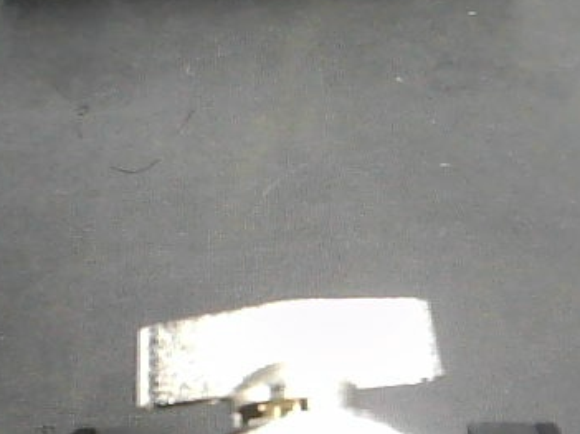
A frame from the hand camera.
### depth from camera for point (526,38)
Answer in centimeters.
77.9 centimeters

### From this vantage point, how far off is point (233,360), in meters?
0.171 meters

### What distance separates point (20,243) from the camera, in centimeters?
62.9 centimeters

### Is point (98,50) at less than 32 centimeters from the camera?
no

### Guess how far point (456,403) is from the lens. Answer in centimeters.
52.0 centimeters

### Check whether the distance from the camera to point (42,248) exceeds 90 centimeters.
no

